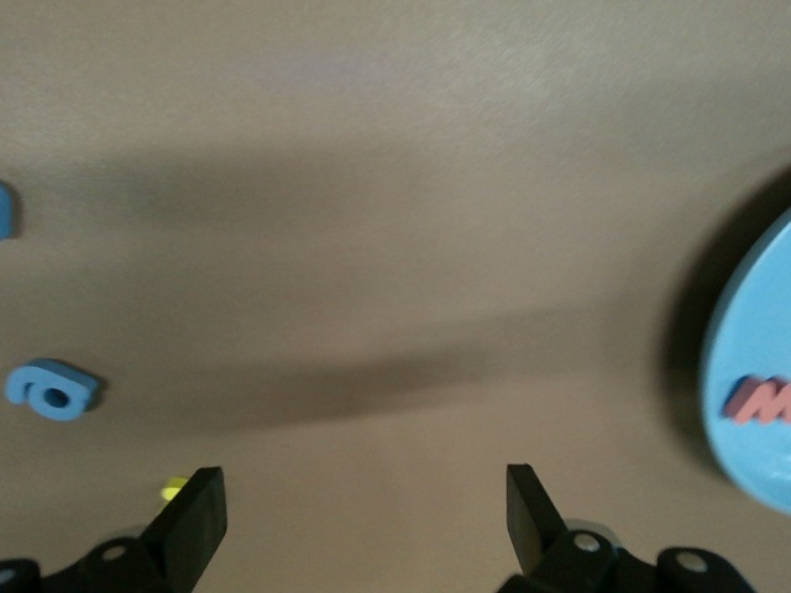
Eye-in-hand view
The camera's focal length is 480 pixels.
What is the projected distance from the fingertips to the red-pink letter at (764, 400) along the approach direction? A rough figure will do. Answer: 7cm
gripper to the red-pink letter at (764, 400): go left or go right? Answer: right
